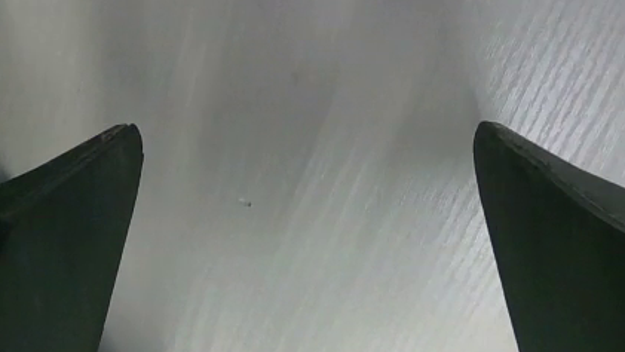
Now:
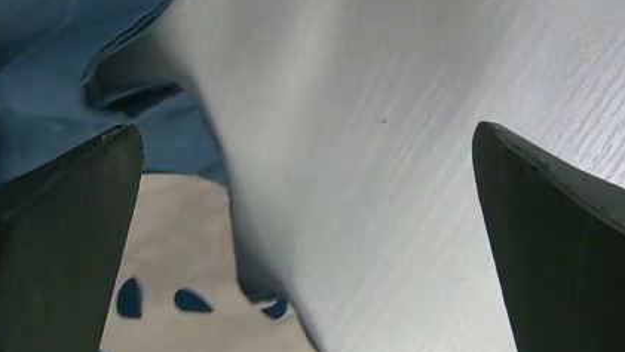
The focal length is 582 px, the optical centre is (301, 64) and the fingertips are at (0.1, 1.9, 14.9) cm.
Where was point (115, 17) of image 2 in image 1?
out of view
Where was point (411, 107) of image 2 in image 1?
[280, 182]
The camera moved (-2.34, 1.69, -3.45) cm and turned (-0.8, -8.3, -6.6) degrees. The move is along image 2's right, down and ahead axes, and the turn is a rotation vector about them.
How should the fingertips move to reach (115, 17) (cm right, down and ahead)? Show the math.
In image 1: out of view, so can't triangulate
Estimated depth: about 20.2 cm
Right of the camera = (x - centre x) * depth / focal length = (115 - 301) * 20.2 / 582 = -6.5 cm
Down from the camera = (y - centre y) * depth / focal length = (17 - 64) * 20.2 / 582 = -1.6 cm
From the fingertips = (right, down, depth) - fingertips = (-6.5, -1.6, 20.2) - (0.1, 1.9, 14.9) = (-6.6, -3.5, 5.3) cm
Between the fingers? no
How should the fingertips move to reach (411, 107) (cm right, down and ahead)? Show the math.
In image 1: (280, 182)
Lens distortion: small
With the camera's turn undone = (280, 182) rotated by (0.8, 8.3, 6.6) degrees = (351, 176)
Shift in y = 176 - 107 = 69 px
Pixels from centre = 176 - 64 = 112 px
Depth = (focal length * move down - pixels from centre * move ahead) / shift = (582 * 1.69 - 112 * (-3.45)) / 69 = (983.58 - (-386.4)) / 69 = 1369.98 / 69 = 19.9 cm
Right of the camera = (x - centre x) * depth / focal length = (411 - 301) * 19.9 / 582 = 3.8 cm
Down from the camera = (y - centre y) * depth / focal length = (107 - 64) * 19.9 / 582 = 1.5 cm
From the fingertips = (right, down, depth) - fingertips = (3.8, 1.5, 19.9) - (0.1, 1.9, 14.9) = (3.7, -0.4, 5.0) cm
Between the fingers? no
